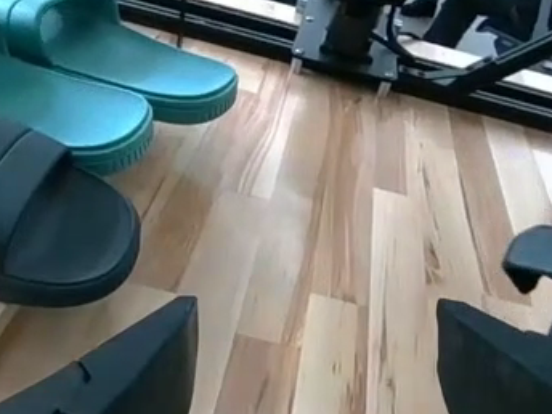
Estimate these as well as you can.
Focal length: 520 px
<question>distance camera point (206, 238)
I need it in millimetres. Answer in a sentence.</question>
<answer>The distance between the lens and point (206, 238) is 389 mm.</answer>
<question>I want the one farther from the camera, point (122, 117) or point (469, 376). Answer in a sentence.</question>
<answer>Of point (122, 117) and point (469, 376), the more remote from the camera is point (122, 117).</answer>
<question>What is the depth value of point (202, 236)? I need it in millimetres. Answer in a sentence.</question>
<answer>Point (202, 236) is at a depth of 390 mm.</answer>
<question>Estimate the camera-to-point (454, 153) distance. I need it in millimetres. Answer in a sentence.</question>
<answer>Along the camera's viewing axis, point (454, 153) is 560 mm out.</answer>
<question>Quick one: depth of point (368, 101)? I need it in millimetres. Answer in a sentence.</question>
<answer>The distance from the camera to point (368, 101) is 606 mm.</answer>
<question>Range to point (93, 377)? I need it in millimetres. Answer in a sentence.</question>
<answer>Measured from the camera, point (93, 377) is 68 mm away.</answer>
